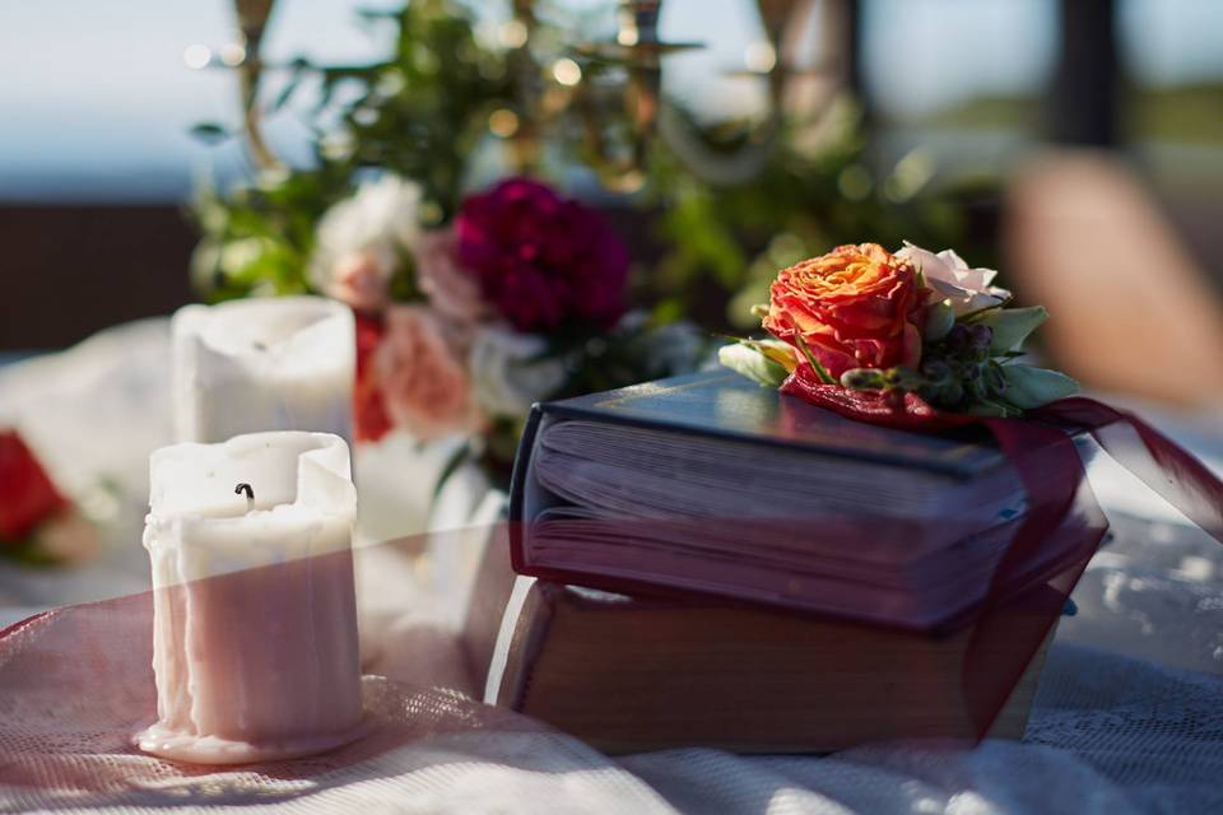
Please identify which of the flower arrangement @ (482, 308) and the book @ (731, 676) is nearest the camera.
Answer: the book
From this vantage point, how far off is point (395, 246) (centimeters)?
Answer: roughly 87.4 cm
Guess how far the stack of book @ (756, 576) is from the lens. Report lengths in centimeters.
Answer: roughly 56.6 cm
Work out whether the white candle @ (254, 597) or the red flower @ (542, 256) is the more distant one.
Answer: the red flower
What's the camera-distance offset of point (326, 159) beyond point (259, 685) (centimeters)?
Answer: roughly 39.5 cm
